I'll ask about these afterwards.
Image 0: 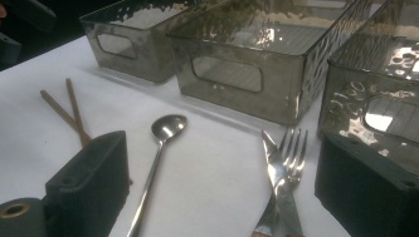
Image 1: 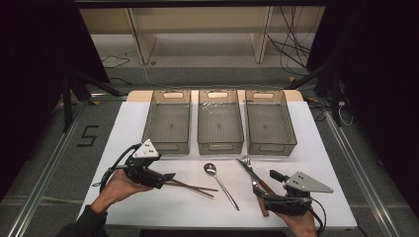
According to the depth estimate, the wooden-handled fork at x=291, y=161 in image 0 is 9.3 inches from the camera.
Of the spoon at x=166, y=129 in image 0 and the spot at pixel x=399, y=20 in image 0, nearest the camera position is the spoon at x=166, y=129 in image 0.
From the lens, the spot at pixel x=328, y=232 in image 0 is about 7.2 inches away.
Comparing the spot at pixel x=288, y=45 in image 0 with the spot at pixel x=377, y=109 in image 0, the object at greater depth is the spot at pixel x=288, y=45 in image 0.
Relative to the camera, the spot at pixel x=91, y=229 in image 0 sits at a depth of 2.7 inches.
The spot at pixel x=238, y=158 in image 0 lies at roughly 9.7 inches from the camera.
